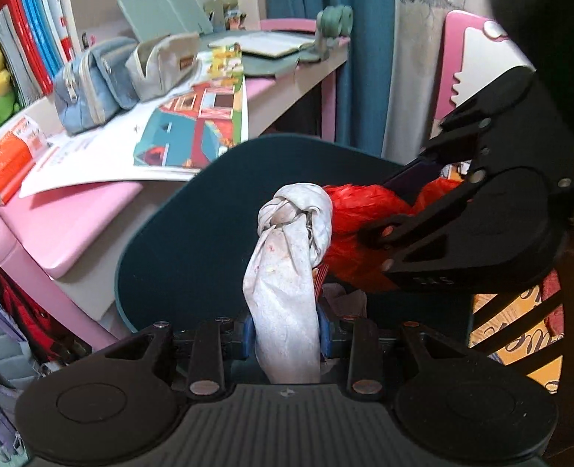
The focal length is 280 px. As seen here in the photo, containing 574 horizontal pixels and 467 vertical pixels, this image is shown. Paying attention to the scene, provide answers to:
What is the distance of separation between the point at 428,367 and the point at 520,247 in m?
0.046

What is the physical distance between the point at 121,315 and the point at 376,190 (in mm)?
173

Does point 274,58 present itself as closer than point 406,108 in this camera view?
Yes

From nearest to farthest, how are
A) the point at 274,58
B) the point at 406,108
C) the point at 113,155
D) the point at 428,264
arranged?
the point at 428,264
the point at 113,155
the point at 274,58
the point at 406,108

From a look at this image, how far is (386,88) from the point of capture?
922mm

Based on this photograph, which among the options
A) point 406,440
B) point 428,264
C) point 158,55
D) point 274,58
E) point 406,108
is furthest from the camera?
point 406,108

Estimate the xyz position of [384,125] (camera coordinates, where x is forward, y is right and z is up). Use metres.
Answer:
(1.045, 0.404, 0.448)

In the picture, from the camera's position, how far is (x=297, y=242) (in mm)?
132

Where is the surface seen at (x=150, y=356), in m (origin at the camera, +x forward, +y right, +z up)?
(0.069, -0.040, -0.036)

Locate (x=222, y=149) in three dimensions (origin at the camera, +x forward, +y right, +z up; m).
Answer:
(0.256, -0.063, 0.081)

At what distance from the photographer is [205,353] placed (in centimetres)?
7.5

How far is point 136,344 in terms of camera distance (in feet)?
0.249

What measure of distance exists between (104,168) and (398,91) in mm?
1012

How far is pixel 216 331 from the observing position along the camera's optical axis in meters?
0.091

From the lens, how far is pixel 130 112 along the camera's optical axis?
10.91 inches

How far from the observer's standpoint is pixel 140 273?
16.5 centimetres

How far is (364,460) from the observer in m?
0.036

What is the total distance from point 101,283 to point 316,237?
211mm

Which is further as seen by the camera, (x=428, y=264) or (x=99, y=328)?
(x=99, y=328)

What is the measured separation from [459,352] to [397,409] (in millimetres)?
34

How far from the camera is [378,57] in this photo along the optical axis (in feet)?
2.733

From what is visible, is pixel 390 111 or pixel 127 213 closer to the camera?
pixel 127 213
